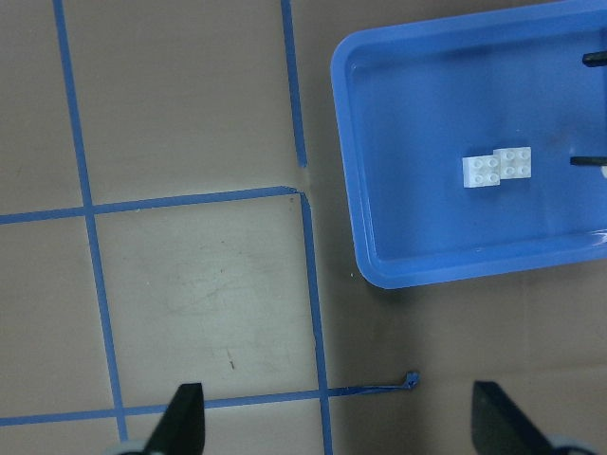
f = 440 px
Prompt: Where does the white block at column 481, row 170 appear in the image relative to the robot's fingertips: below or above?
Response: above

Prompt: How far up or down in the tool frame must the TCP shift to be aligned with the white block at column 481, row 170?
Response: up 3.3in

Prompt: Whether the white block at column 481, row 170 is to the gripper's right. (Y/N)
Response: Y

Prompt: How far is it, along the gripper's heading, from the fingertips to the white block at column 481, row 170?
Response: 12.4in

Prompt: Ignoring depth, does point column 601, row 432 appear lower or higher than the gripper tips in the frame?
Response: lower

